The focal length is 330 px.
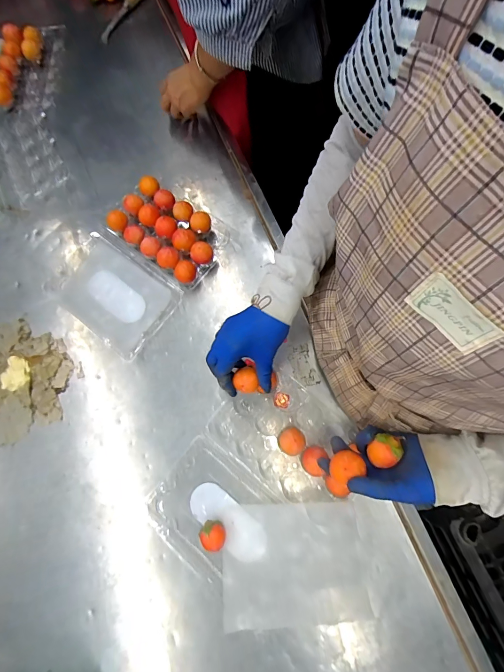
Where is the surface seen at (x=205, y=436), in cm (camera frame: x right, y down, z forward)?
(-7.3, 15.8, 52.0)

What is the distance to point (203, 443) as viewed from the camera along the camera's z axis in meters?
0.52

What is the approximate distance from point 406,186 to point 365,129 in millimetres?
175

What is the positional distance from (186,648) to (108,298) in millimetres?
544

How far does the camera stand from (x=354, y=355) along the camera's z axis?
13.51 inches

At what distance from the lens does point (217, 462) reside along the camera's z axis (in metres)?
0.52

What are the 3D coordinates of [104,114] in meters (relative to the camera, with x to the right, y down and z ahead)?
(-0.305, -0.458, 0.666)

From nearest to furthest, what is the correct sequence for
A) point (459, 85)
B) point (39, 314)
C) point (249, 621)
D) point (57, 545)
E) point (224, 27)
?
point (459, 85), point (224, 27), point (249, 621), point (57, 545), point (39, 314)

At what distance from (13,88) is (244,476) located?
0.88m

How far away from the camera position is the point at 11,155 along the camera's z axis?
0.65 metres

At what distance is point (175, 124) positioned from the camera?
65.5cm

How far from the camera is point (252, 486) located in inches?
19.79

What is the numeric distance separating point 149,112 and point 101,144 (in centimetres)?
11.7

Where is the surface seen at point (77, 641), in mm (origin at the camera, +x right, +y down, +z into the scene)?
(-248, 433, 474)

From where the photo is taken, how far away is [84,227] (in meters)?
0.63

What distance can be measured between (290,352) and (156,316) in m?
0.24

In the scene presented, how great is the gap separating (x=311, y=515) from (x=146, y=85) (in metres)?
0.84

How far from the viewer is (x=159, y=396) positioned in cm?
56.2

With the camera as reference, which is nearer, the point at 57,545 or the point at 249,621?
the point at 249,621

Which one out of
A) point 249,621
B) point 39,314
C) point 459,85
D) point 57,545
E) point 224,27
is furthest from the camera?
point 39,314

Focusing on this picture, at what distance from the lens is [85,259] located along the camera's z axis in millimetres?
608

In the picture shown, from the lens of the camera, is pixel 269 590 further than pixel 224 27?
Yes

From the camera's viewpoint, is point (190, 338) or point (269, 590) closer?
point (269, 590)
